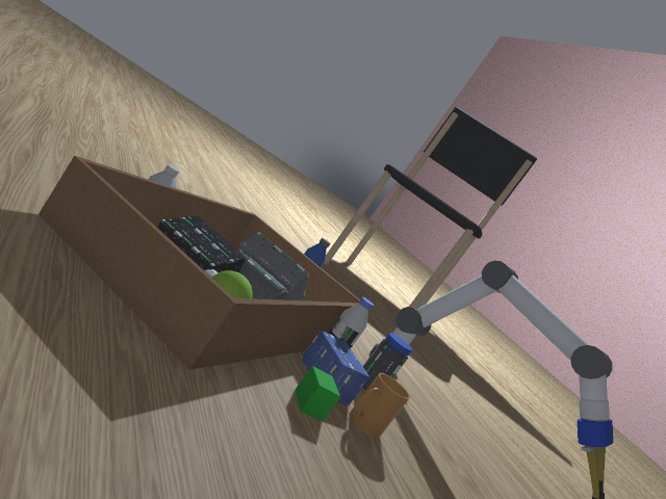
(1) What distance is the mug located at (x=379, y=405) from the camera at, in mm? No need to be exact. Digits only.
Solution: 979
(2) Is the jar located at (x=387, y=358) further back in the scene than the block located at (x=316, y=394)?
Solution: Yes
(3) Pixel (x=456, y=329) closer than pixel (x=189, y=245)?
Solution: No
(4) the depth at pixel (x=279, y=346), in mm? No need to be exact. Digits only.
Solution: 1029
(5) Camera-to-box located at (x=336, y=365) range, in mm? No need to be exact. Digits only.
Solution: 1018
